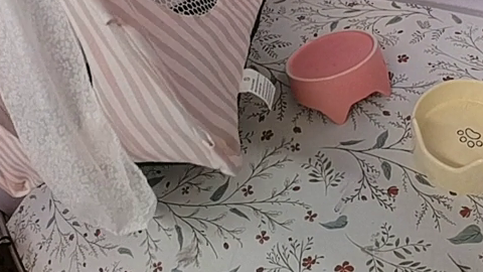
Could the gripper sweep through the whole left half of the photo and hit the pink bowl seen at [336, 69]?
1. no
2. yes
1
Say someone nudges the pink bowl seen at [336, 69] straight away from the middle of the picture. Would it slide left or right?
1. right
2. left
1
